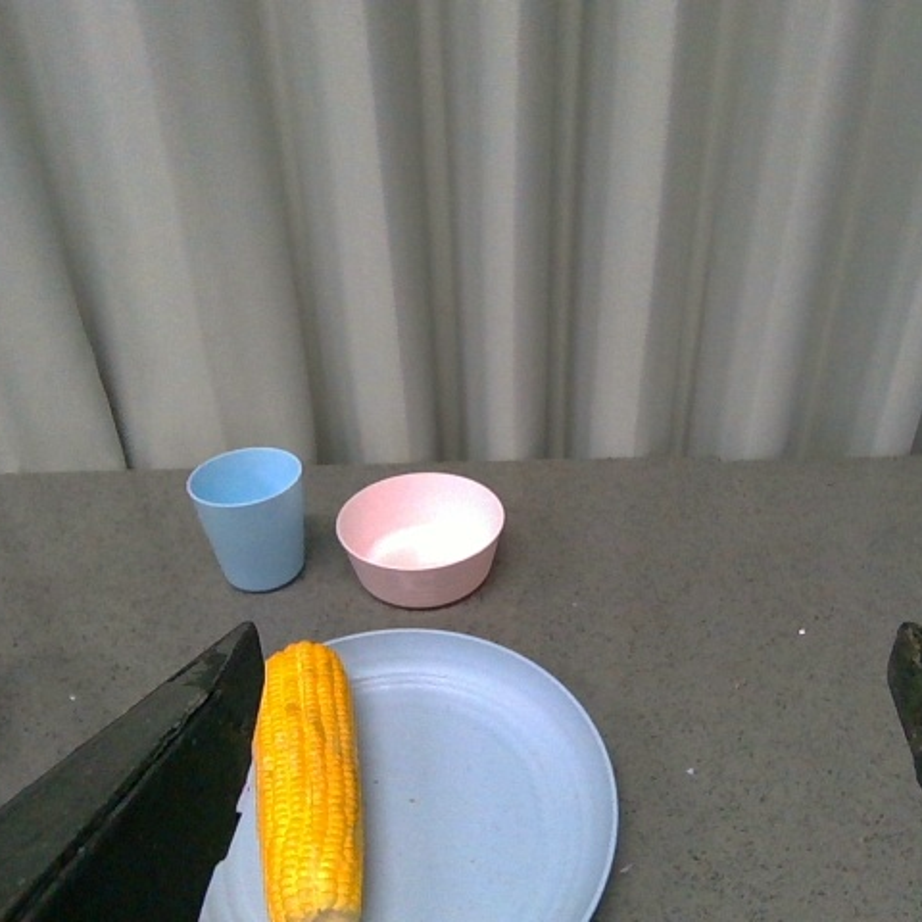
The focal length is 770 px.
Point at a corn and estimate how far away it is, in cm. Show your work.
Pixel: (308, 773)
Edge pixels: (257, 786), (358, 779)
Span in pixels = sqrt((358 - 257)**2 + (786 - 779)**2) = 101 px
True span ~ 4.7 cm
Depth = focal length * true span / span in pixels = 770 * 4.7 / 101 = 35.8 cm
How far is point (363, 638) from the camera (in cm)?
46.3
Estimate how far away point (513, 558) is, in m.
0.58
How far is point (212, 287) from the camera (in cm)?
61.5
